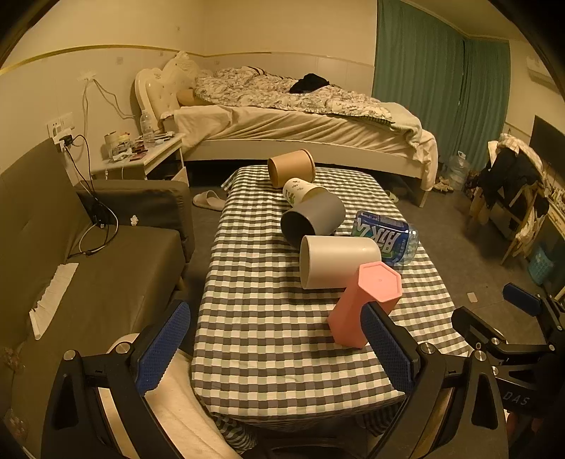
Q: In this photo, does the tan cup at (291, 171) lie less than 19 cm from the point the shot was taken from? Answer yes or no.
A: No
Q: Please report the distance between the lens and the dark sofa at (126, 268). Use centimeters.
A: 55.6 cm
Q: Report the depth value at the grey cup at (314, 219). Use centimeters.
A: 31.1 cm
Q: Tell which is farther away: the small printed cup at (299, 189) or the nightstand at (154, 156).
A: The nightstand
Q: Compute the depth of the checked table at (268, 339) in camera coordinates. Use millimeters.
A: 237 mm
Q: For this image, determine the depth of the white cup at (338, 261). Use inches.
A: 10.1 in
